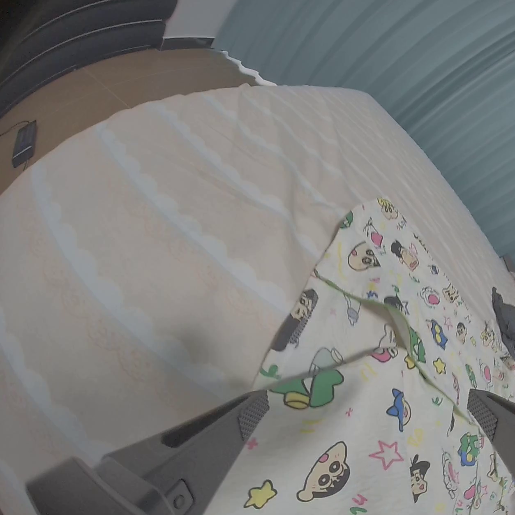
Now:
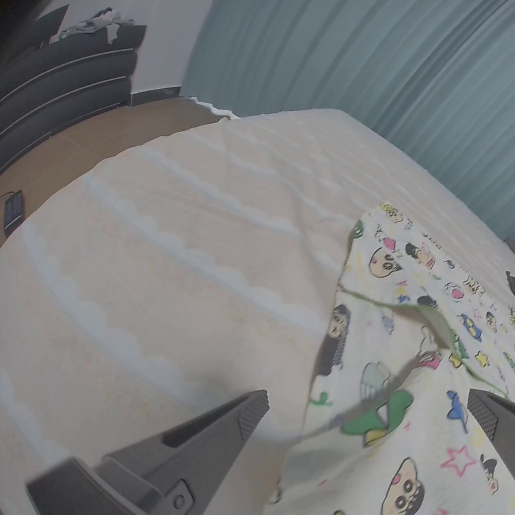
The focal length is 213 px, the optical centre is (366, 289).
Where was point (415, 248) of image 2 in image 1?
[401, 248]
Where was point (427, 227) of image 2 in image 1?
[421, 229]
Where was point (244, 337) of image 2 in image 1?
[215, 303]
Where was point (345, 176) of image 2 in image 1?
[351, 163]
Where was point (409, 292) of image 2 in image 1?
[379, 289]
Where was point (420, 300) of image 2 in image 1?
[387, 299]
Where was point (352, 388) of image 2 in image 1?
[301, 367]
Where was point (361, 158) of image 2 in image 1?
[373, 147]
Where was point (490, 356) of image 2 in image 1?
[449, 365]
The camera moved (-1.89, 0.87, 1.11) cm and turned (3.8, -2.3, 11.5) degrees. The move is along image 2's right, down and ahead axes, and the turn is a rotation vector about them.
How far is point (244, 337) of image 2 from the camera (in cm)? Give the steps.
In image 1: (215, 303)
Lens distortion: too large to triangulate
Estimated depth ≈ 11.9 cm
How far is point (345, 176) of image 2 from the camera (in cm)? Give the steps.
In image 1: (351, 163)
Lens distortion: too large to triangulate
Estimated depth ≈ 35.4 cm
